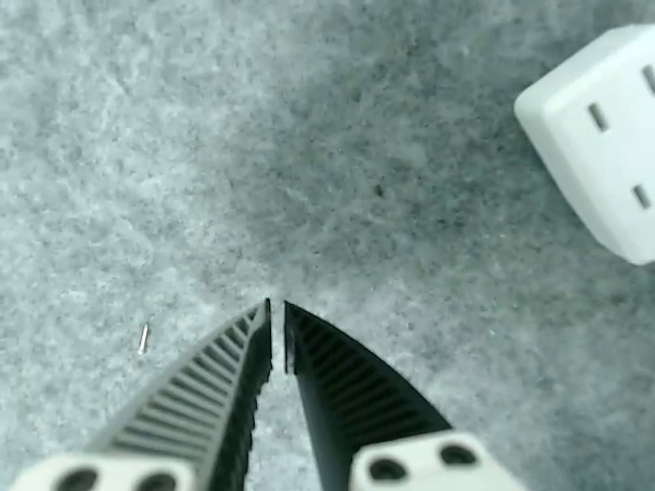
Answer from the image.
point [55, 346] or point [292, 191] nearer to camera point [292, 191]
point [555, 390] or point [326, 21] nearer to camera point [326, 21]
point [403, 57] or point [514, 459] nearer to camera point [403, 57]
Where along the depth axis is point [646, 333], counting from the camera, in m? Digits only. 0.13
